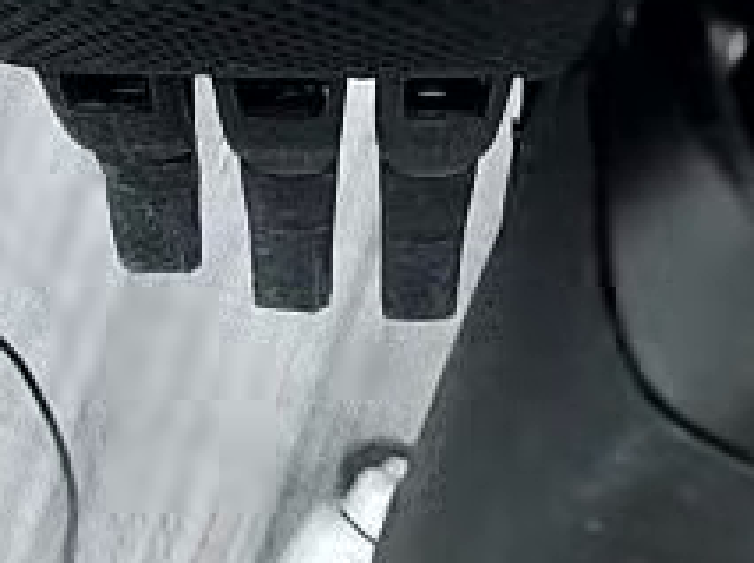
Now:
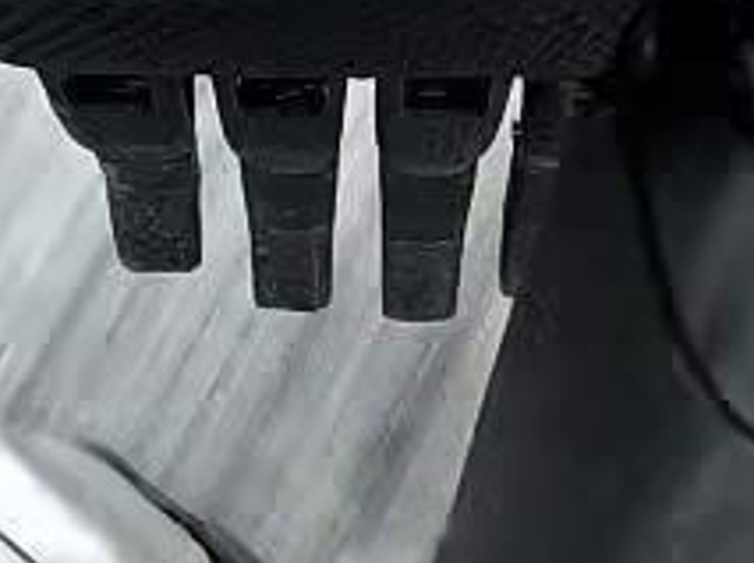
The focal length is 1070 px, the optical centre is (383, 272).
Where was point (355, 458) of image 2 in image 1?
hidden
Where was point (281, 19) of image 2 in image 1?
on the gripper
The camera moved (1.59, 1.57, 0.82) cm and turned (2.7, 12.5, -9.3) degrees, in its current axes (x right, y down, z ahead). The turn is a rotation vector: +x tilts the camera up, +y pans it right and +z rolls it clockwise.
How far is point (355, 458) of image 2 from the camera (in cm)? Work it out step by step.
Same point in image 1: hidden, so can't triangulate
Depth ≈ 66.6 cm
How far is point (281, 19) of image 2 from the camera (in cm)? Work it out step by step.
Same point in image 1: it moves with the camera, so can't triangulate
Depth ≈ 9.0 cm
